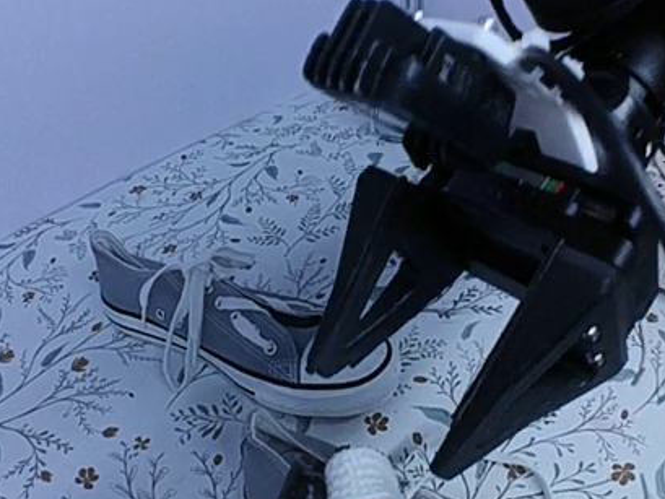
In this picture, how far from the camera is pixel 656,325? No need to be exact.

The camera is 16 in from pixel 656,325.

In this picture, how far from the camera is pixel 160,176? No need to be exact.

The camera is 24 in from pixel 160,176.

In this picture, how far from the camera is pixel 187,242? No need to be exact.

The camera is 20 in from pixel 187,242.

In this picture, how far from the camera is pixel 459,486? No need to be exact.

The camera is 12 in from pixel 459,486.

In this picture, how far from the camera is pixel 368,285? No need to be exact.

The camera is 8 in from pixel 368,285.

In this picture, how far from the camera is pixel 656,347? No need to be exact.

The camera is 15 in from pixel 656,347.

